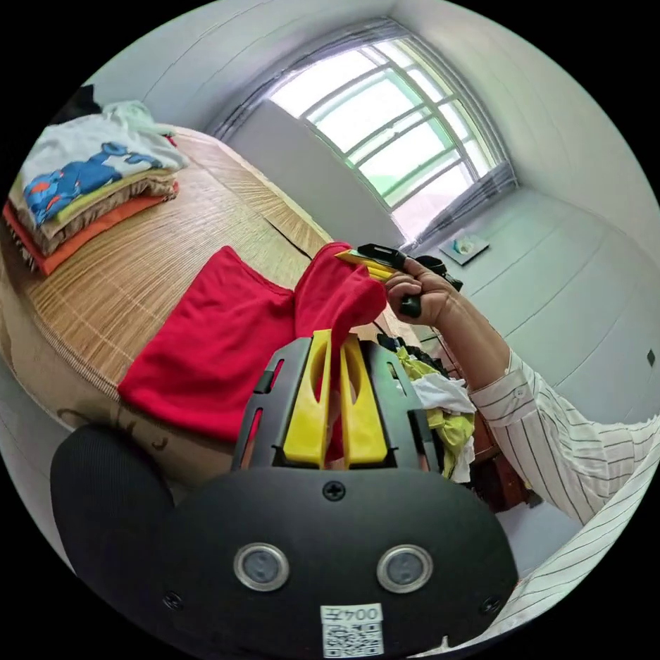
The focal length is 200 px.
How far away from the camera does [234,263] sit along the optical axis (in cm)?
51.1

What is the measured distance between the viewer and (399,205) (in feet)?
9.693

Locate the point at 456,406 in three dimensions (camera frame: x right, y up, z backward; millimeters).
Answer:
(696, -417, -908)

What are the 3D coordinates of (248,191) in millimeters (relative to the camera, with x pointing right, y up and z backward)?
(-522, 882, -1033)

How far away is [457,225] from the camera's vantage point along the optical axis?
298.8 centimetres

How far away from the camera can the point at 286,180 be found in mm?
2509

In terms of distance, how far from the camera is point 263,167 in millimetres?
2330

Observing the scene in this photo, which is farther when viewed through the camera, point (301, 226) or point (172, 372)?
point (301, 226)

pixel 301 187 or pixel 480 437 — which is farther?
pixel 301 187

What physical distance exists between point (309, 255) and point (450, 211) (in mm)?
3332

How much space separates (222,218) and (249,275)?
1.098ft

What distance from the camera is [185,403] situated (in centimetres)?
23.8

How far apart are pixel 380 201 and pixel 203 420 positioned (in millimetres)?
3660

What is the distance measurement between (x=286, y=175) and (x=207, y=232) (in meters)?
2.821

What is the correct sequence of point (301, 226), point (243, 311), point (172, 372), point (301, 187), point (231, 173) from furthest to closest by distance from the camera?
point (301, 187) → point (301, 226) → point (231, 173) → point (243, 311) → point (172, 372)

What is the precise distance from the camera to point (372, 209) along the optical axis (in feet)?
9.574

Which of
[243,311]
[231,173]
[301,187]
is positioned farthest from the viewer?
[301,187]

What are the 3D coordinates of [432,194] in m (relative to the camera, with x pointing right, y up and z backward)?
(1.796, 2.428, -2.774)

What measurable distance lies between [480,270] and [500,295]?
58.5 cm

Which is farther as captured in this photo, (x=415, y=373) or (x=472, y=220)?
(x=472, y=220)

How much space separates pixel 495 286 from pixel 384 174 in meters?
2.453

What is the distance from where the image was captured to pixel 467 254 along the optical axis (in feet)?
8.628

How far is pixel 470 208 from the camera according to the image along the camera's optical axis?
2.730 m
